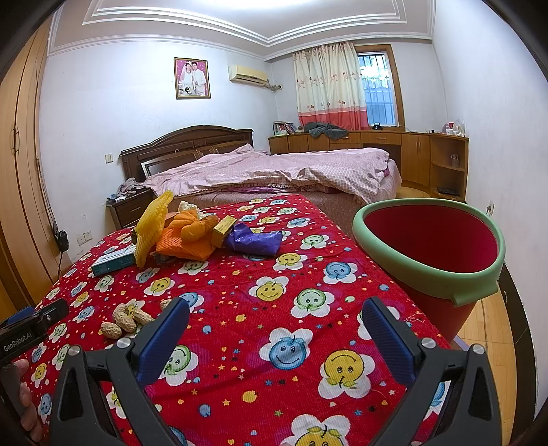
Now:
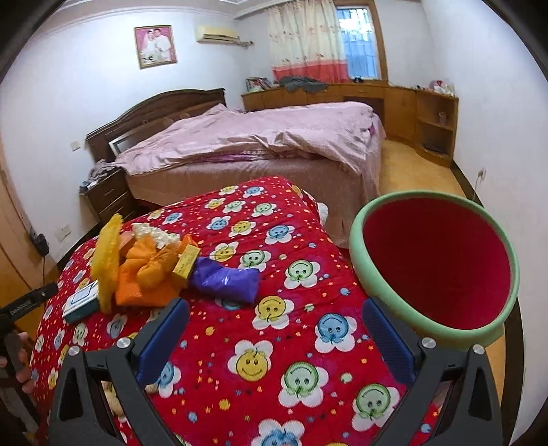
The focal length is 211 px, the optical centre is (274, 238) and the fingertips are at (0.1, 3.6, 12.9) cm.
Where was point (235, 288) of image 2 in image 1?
[262, 243]
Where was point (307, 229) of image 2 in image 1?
[320, 219]
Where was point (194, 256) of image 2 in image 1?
[231, 222]
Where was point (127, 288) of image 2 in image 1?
[169, 240]
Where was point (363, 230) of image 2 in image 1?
[365, 218]
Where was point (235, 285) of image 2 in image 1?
[262, 240]
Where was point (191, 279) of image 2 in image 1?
[226, 239]
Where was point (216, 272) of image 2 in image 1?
[247, 234]
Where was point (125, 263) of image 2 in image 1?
[171, 223]
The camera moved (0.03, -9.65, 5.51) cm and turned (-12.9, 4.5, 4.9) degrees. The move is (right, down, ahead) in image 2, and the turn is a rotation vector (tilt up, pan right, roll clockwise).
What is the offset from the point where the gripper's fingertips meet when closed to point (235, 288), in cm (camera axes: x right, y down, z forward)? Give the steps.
Same point in image 1: (262, 243)
Lens distortion: small
Without the rotation = (262, 243) rotated by (12.9, -4.5, -4.9) degrees = (243, 197)
Parallax in y = 197 - 288 = -91 px
Pixels from centre = 197 - 238 = -41 px
Depth = (focal length * move down - pixels from centre * move ahead) / parallax = (211 * (-9.65) - (-41) * 5.51) / (-91) = (-2036.15 - (-225.91)) / (-91) = -1810.24 / (-91) = 19.9 cm
Right of the camera: about -3.9 cm
Down from the camera: about 4.9 cm
From the fingertips = (right, down, depth) - fingertips = (-3.9, 4.9, 19.9) - (0.1, 3.6, 12.9) = (-4.0, 1.3, 7.0) cm
If I closed now, would that point be between the fingertips? no
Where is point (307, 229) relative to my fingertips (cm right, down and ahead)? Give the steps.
Same point in image 1: (320, 219)
Lens distortion: small
Without the rotation = (320, 219) rotated by (12.9, -4.5, -4.9) degrees = (301, 167)
Parallax in y = 167 - 229 = -62 px
Pixels from centre = 167 - 238 = -71 px
Depth = (focal length * move down - pixels from centre * move ahead) / parallax = (211 * (-9.65) - (-71) * 5.51) / (-62) = (-2036.15 - (-391.21)) / (-62) = -1644.94 / (-62) = 26.5 cm
Right of the camera = (x - centre x) * depth / focal length = (307 - 274) * 26.5 / 211 = 4.1 cm
Down from the camera = (y - centre y) * depth / focal length = (229 - 238) * 26.5 / 211 = -1.1 cm
From the fingertips = (right, down, depth) - fingertips = (4.1, -1.1, 26.5) - (0.1, 3.6, 12.9) = (4.0, -4.7, 13.6) cm
If I closed now, would that point be between the fingertips? no
